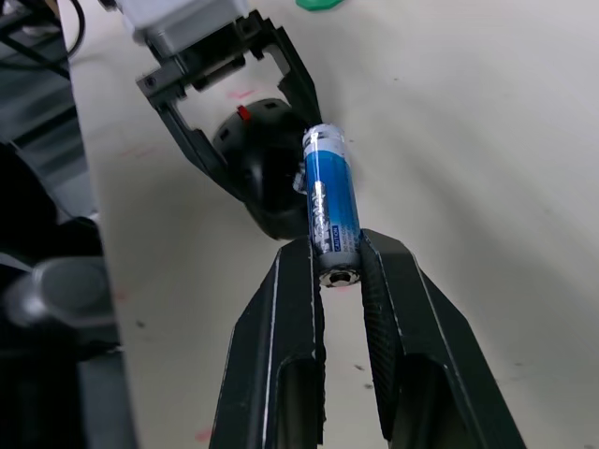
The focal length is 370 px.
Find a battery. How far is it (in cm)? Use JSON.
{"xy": [335, 233], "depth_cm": 9.1}
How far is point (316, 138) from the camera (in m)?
0.11
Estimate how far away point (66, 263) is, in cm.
37.9
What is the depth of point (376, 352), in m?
0.07
